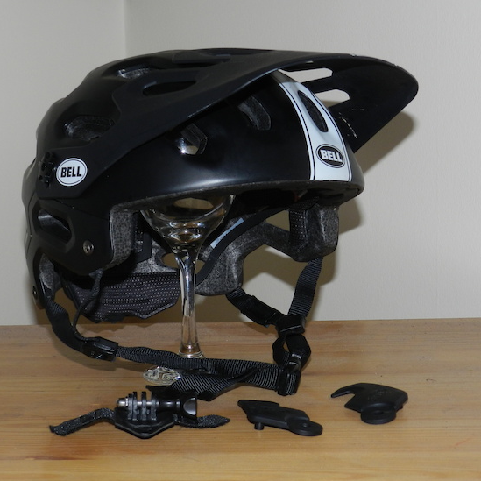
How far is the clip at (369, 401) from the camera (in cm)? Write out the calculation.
Opposite edges: (331, 394), (403, 406)
Real size: about 4.8 cm
Apparent size = sqrt((403 - 331)^2 + (406 - 394)^2) = 73 px
Focal length: about 1070 px
Depth = focal length * real size / apparent size = 1070 * 4.8 / 73 = 70.4 cm
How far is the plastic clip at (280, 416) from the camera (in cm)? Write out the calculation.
Opposite edges: (245, 414), (320, 424)
Real size: about 4.8 cm
Apparent size = sqrt((320 - 245)^2 + (424 - 414)^2) = 76 px
Depth = focal length * real size / apparent size = 1070 * 4.8 / 76 = 67.6 cm
